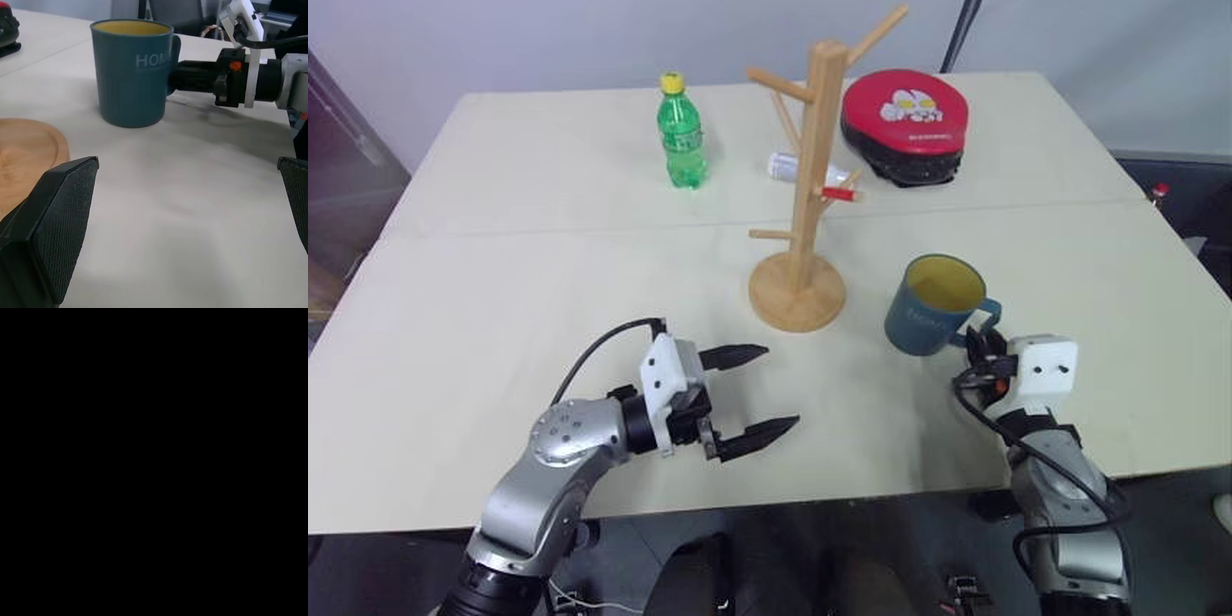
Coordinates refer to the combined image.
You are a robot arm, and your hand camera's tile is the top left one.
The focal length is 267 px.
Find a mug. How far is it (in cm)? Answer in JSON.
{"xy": [131, 72], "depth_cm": 24.3}
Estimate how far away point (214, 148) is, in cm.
26.8
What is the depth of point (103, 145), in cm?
25.6
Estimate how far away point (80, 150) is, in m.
0.247
